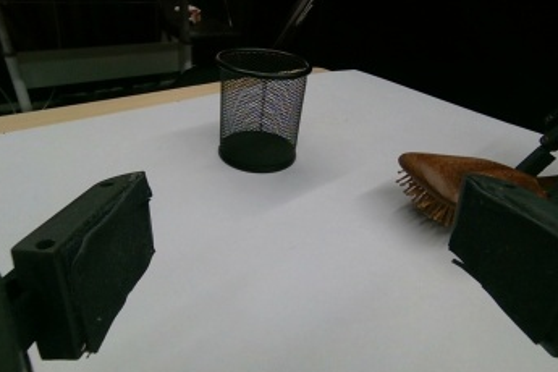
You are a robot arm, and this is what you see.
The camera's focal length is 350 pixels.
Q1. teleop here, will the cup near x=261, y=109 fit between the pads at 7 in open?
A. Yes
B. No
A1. A

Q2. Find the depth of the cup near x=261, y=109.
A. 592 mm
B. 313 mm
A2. B

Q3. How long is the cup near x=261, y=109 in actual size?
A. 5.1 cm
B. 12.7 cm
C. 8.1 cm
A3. B

